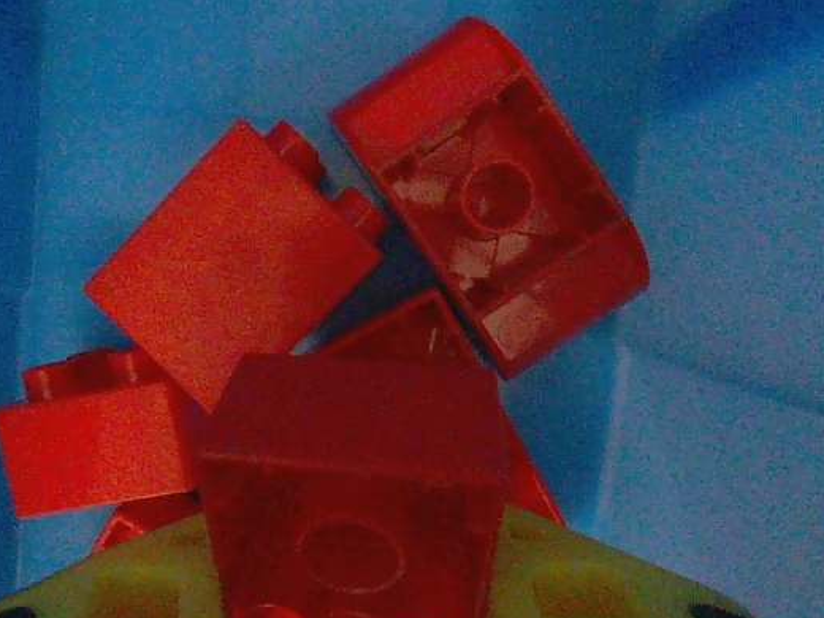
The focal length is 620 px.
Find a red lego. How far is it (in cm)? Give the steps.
Pixel: (460, 135)
Endpoints: (407, 58), (587, 325)
Apparent span = sqrt((587 - 407)^2 + (325 - 58)^2) = 322 px
True span: about 5.7 cm
Distance from the camera = focal length * true span / apparent span = 620 * 5.7 / 322 = 11.0 cm
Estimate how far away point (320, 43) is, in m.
0.125
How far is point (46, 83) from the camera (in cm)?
12.8
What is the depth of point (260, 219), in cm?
10.0
